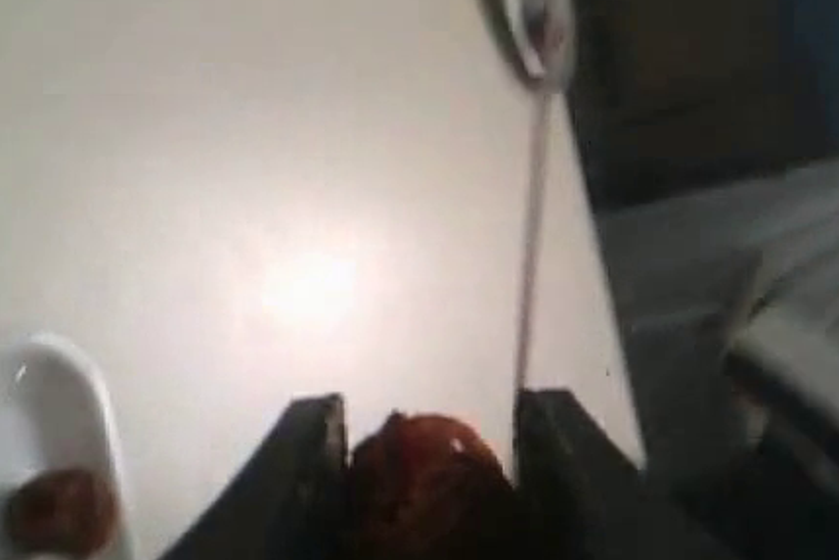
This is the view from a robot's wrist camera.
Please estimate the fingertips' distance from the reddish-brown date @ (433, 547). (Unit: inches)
roughly 0.6 inches

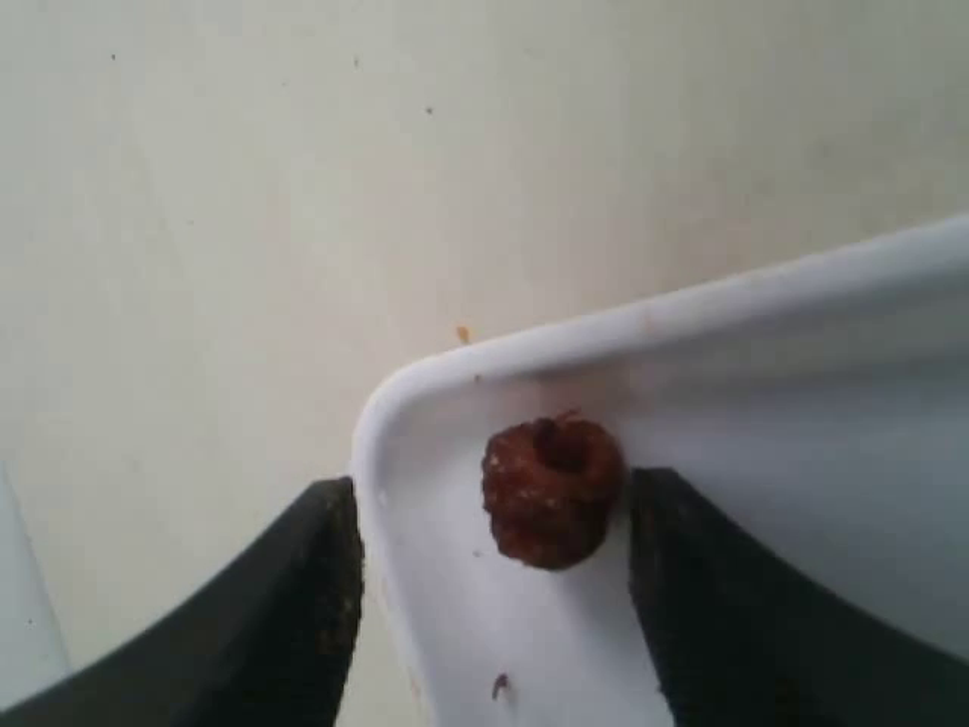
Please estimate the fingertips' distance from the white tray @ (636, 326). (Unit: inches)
roughly 1.6 inches

